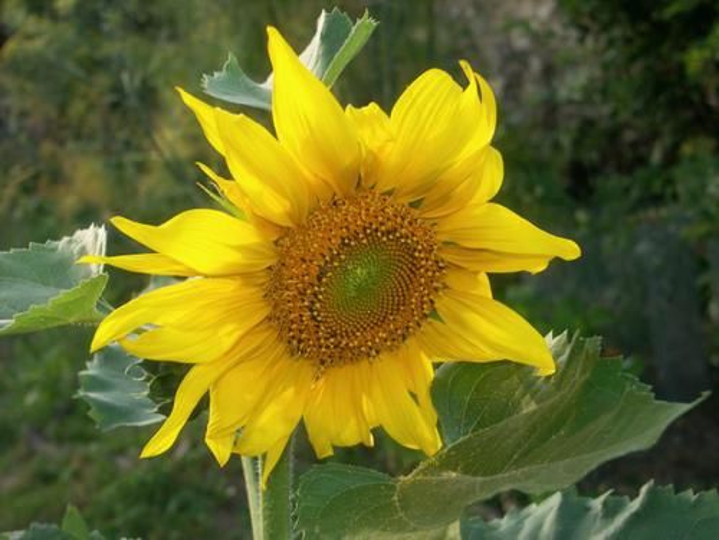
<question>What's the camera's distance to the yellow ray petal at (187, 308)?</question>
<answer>0.747 metres</answer>
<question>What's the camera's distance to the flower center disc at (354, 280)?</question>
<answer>0.802 metres</answer>
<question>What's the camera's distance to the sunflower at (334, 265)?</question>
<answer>0.788 metres</answer>
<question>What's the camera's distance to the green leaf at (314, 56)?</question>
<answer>0.834 metres</answer>
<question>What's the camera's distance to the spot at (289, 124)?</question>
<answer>0.736 metres</answer>
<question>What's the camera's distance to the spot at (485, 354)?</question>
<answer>0.776 metres</answer>
